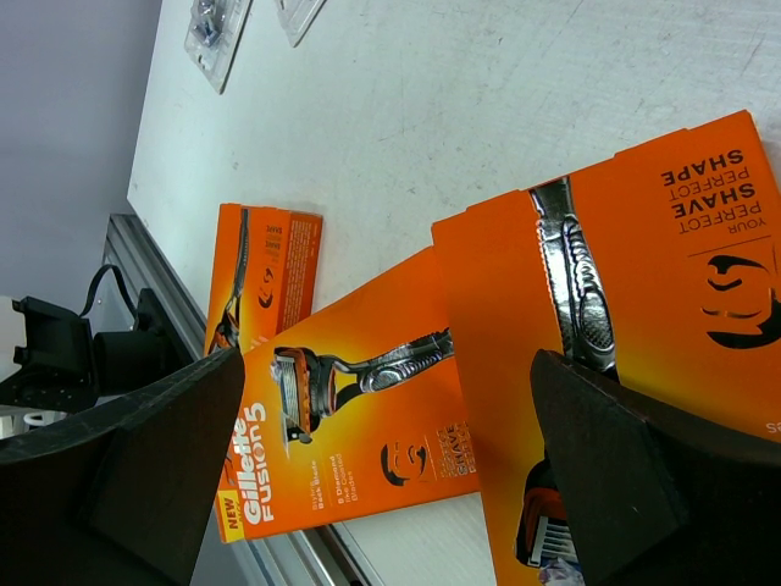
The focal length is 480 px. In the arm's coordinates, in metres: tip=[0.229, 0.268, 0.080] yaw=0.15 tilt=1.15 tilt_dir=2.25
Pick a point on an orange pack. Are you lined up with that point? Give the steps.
Orange pack: pixel (632, 265)
Spot straight below the gripper: (519, 341)
Gap right in the image: about 0.060 m
Gap up in the image: about 0.026 m
Image right, in the arm's axes = (cos(yaw), sin(yaw)) = (cos(0.15), sin(0.15)) = (0.989, 0.149)
Image up, in the arm's axes = (-sin(yaw), cos(yaw)) = (-0.149, 0.989)
Move = gap right * image right + gap up * image up = 0.060 * (0.989, 0.149) + 0.026 * (-0.149, 0.989) = (0.055, 0.035) m
Goal = tip + move = (0.229, 0.268) + (0.055, 0.035) = (0.284, 0.303) m
Distance to move = sqrt(0.055^2 + 0.035^2) = 0.065 m
Lined up (within 0.02 m)? 0.065 >= 0.02, so no
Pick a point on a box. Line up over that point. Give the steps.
Box: pixel (350, 430)
Spot straight below the gripper: (519, 341)
Gap right in the image: about -0.069 m
Gap up in the image: about -0.044 m
Image right, in the arm's axes = (cos(yaw), sin(yaw)) = (cos(0.15), sin(0.15)) = (0.989, 0.149)
Image up, in the arm's axes = (-sin(yaw), cos(yaw)) = (-0.149, 0.989)
Move = gap right * image right + gap up * image up = -0.069 * (0.989, 0.149) + (-0.044) * (-0.149, 0.989) = (-0.062, -0.054) m
Goal = tip + move = (0.229, 0.268) + (-0.062, -0.054) = (0.167, 0.214) m
Distance to move = sqrt((-0.062)^2 + (-0.054)^2) = 0.082 m
Lined up already (within 0.02 m)? 0.082 >= 0.02, so no
